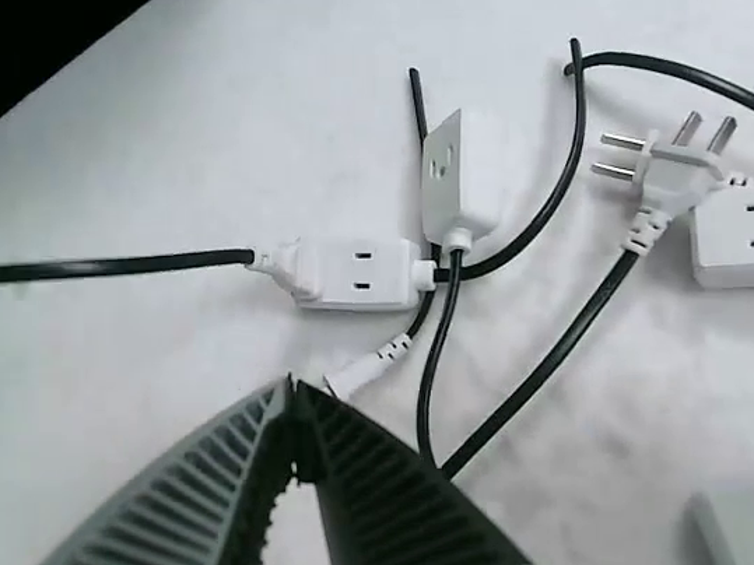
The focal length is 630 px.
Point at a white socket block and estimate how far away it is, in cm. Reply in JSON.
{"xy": [739, 230], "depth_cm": 19.4}
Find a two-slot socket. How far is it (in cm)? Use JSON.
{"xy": [351, 272], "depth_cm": 22.6}
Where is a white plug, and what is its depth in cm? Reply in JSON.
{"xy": [669, 168], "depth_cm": 19.8}
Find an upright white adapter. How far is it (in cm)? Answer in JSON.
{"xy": [449, 178], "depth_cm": 22.5}
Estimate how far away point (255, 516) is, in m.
0.099
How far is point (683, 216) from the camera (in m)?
0.213
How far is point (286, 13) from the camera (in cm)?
28.3
